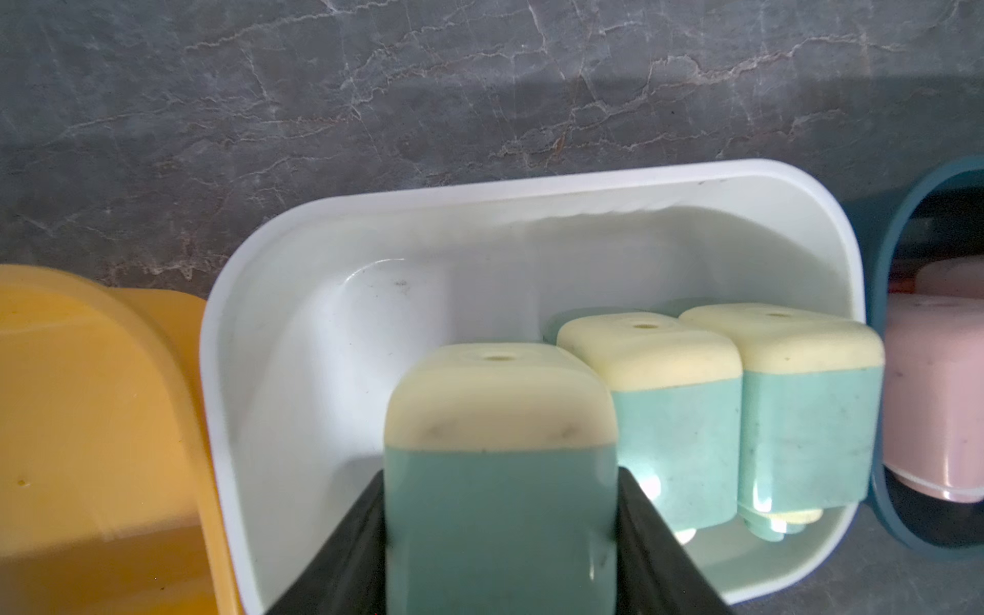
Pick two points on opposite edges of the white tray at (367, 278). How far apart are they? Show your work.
Real span ~ 22.1 cm
Edges: (211, 443), (783, 164)
Span in pixels = sqrt((783 - 211)**2 + (443 - 164)**2) = 636 px
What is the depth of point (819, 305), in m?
0.149
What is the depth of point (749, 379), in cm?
11.9
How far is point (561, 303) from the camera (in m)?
0.186
